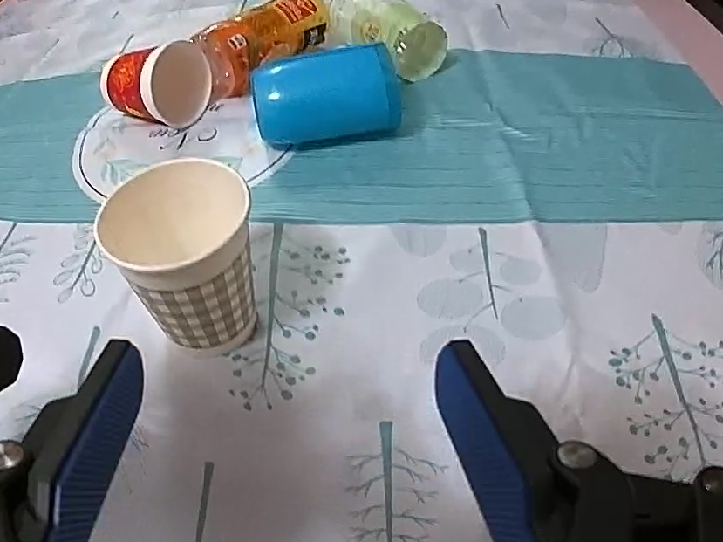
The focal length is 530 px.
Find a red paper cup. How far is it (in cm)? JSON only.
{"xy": [158, 85], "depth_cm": 39.3}
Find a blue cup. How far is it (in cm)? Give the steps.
Location: (342, 92)
Edges: (254, 106), (401, 84)
Apparent span = √((401 − 254)² + (106 − 84)²) = 149 px
Actual span ≈ 10.2 cm
Depth = focal length × actual span ÷ apparent span = 530 × 10.2 ÷ 149 = 36.3 cm
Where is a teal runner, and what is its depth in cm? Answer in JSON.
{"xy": [507, 136], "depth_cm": 37.3}
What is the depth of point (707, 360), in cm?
21.7
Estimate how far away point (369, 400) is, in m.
0.243
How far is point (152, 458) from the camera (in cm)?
23.1
